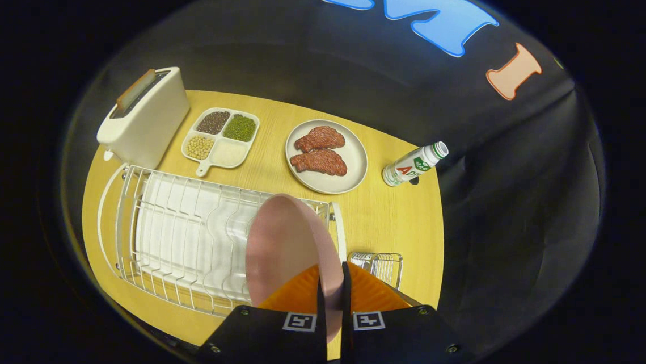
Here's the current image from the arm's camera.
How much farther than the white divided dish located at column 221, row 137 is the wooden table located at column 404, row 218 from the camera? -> The gap is 0.102 m.
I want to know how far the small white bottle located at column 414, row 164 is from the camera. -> Depth: 0.374 m.
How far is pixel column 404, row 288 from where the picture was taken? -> The camera is 0.371 m from pixel column 404, row 288.
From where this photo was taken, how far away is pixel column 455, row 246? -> Depth: 0.674 m.
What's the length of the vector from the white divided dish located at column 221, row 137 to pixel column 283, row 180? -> About 0.181 m.
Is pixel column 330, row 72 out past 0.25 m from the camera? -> Yes.
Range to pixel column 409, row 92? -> Looks like 0.413 m.
